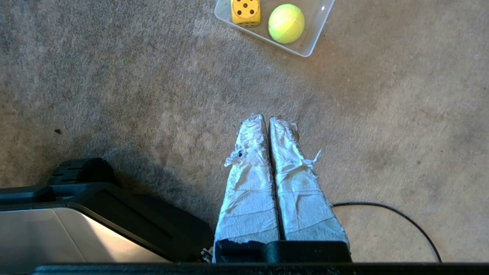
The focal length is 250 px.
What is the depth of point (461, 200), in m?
0.575
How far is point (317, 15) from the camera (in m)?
0.473
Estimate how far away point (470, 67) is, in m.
0.506
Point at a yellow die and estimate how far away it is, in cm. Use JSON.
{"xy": [243, 10], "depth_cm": 43.6}
